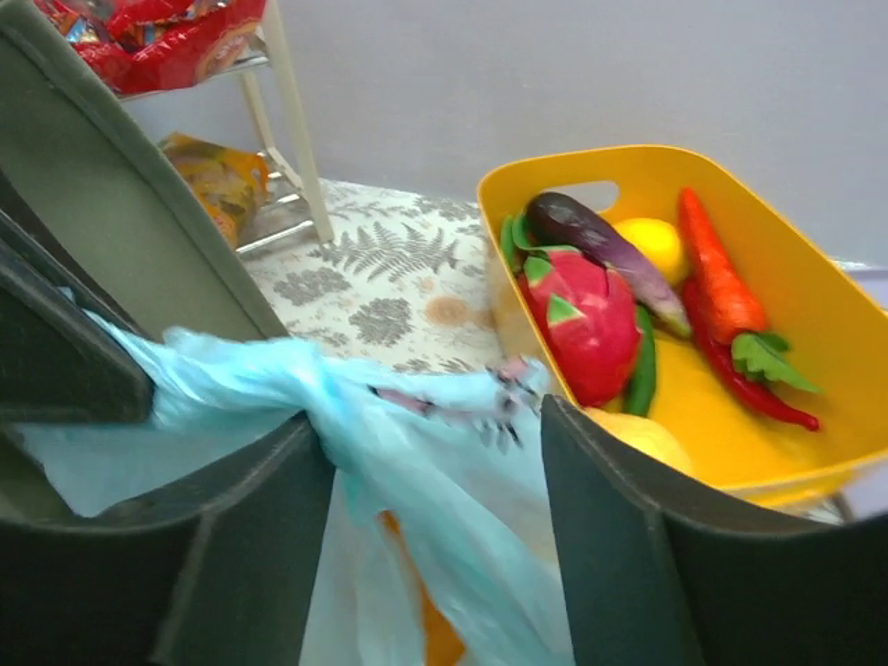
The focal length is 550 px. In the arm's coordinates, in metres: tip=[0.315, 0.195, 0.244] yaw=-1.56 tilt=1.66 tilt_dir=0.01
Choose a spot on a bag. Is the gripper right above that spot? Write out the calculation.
Bag: at (433, 450)
Spot straight below the gripper: (439, 409)
Error right in the picture: about -0.001 m
Error up in the picture: about -0.017 m
Picture right, in the arm's axes = (cos(yaw), sin(yaw)) = (cos(-1.56), sin(-1.56)) = (0.011, -1.000)
Picture up, in the arm's axes = (-sin(yaw), cos(yaw)) = (1.000, 0.011)
Move = error right * picture right + error up * picture up = -0.001 * (0.011, -1.000) + (-0.017) * (1.000, 0.011) = (-0.017, 0.001) m
New position = tip + move = (0.315, 0.195) + (-0.017, 0.001) = (0.298, 0.196) m
Distance to move = sqrt((-0.017)^2 + 0.001^2) = 0.017 m
Lined up (within 0.02 m)? 0.017 < 0.02, so yes
